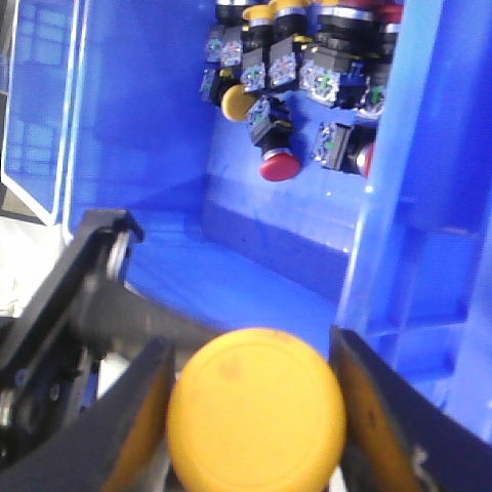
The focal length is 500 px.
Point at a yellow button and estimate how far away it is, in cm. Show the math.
Pixel: (256, 422)
Endpoints: (168, 410), (343, 410)
Size in the image = 343 - 168 = 175 px
Actual size ≈ 3.5 cm
Depth = focal length * actual size / size in the image = 500 * 3.5 / 175 = 10.0 cm
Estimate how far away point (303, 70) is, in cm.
42.0
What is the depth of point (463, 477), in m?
0.062
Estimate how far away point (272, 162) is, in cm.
44.9
